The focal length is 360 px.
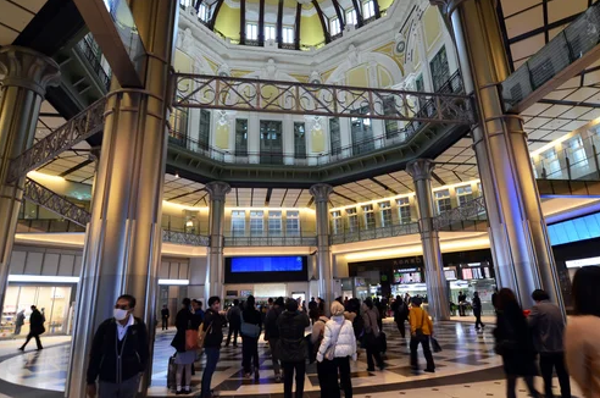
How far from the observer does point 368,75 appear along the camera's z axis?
87.0 ft

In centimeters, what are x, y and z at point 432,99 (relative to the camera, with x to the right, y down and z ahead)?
(364, -273, 969)

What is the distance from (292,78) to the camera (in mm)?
29598

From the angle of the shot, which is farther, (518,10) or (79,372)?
(518,10)

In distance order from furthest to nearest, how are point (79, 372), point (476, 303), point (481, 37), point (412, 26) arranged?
point (412, 26), point (476, 303), point (481, 37), point (79, 372)

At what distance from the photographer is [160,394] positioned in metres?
6.32

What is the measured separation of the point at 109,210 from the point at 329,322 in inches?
155

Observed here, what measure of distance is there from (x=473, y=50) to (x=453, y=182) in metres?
18.7

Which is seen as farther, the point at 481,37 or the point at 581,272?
the point at 481,37

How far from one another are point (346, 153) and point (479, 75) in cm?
1719

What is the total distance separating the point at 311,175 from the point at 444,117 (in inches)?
607

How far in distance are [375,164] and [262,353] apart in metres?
14.8

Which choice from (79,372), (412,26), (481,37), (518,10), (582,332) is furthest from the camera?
(412,26)

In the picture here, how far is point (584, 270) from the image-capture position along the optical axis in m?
1.99

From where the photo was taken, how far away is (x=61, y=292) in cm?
2199

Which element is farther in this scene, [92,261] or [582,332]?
[92,261]

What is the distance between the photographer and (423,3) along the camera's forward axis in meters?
21.0

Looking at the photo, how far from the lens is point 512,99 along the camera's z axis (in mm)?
7848

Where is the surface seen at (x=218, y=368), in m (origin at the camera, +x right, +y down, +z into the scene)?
(-1.95, 4.08, 8.80)

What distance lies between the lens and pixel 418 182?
2064cm

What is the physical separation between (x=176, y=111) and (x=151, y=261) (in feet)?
64.3

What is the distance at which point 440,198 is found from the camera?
26702 mm

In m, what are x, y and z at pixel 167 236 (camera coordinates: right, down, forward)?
(-8.51, 2.39, 23.57)
